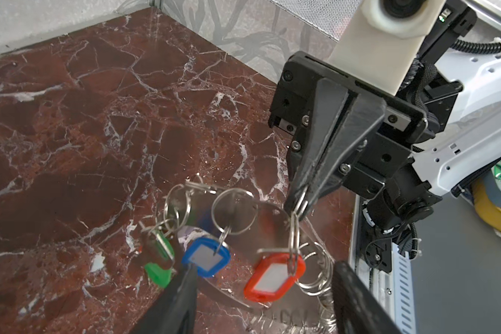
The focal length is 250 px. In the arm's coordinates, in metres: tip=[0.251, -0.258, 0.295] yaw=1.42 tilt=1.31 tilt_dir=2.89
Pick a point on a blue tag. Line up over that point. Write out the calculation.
Blue tag: pixel (208, 269)
Where the gripper would land: below the image
Offset right in the image: about -0.014 m
Offset up in the image: about 0.017 m
Image right, in the arm's axes = (cos(yaw), sin(yaw)) = (cos(1.42), sin(1.42)) = (0.150, 0.989)
Image up, in the arm's axes = (-sin(yaw), cos(yaw)) = (-0.989, 0.150)
Move = offset right * image right + offset up * image up = -0.014 * (0.150, 0.989) + 0.017 * (-0.989, 0.150) = (-0.019, -0.011) m
New position = tip + move = (0.251, -0.258) + (-0.019, -0.011) = (0.232, -0.269) m
Distance to move = sqrt((-0.019)^2 + (-0.011)^2) = 0.022 m
Lined up to begin with (within 0.02 m)? 0.022 >= 0.02, so no
